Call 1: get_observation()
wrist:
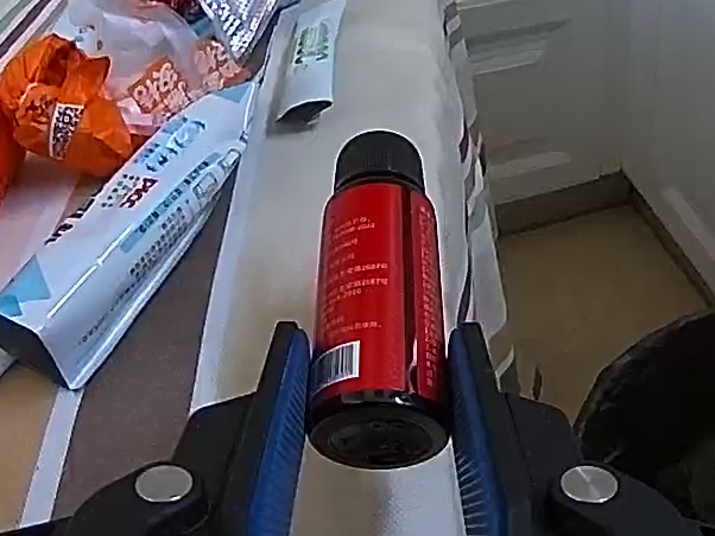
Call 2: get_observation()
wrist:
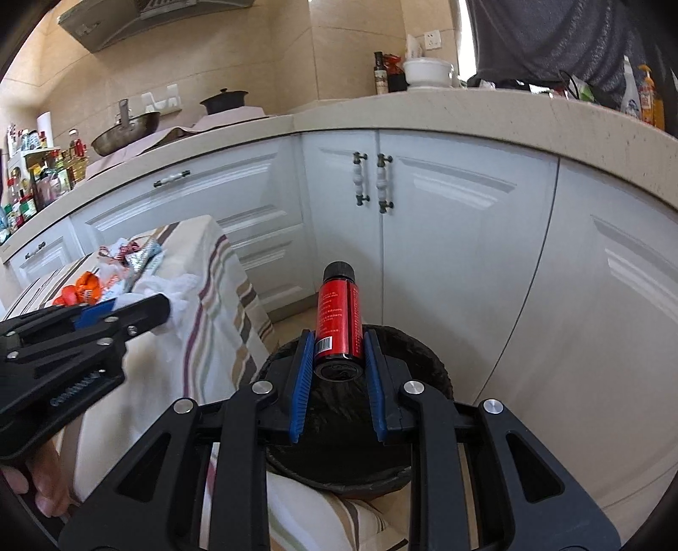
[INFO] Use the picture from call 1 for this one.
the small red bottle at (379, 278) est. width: 2.2 centimetres
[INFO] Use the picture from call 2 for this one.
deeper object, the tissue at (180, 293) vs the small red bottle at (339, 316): the tissue
